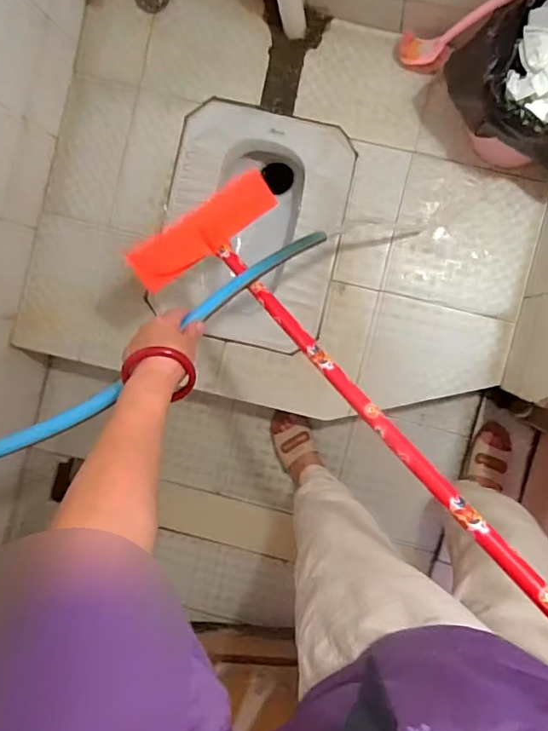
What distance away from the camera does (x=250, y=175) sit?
2.515 ft

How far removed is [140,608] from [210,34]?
126.6cm

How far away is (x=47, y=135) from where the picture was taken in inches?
42.38

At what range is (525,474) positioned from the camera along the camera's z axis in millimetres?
1128

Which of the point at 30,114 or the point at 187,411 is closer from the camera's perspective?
the point at 30,114

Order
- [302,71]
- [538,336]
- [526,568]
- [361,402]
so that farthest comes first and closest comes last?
[302,71] > [538,336] > [361,402] > [526,568]

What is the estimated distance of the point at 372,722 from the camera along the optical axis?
22.1 cm

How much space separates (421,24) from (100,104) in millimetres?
687

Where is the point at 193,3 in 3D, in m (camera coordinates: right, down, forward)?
(-0.159, -0.752, 1.043)

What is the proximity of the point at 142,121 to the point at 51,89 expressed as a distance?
17.5 centimetres

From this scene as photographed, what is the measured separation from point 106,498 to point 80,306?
0.805 metres

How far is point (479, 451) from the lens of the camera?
43.83 inches

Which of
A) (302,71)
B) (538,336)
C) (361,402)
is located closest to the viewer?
(361,402)

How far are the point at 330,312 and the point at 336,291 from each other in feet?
0.150

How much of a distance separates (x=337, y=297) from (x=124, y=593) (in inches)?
32.16

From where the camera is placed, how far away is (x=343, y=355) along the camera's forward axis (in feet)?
3.536

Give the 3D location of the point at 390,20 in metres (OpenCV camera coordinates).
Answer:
(0.236, -0.691, 0.952)

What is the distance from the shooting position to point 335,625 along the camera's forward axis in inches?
22.42

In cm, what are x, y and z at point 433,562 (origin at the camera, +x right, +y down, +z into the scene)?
(39.9, 48.3, 121.8)

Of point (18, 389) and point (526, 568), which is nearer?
point (526, 568)

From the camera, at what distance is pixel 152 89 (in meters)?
1.079

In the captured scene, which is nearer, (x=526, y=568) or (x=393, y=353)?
(x=526, y=568)

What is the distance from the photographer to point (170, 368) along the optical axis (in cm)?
54.5
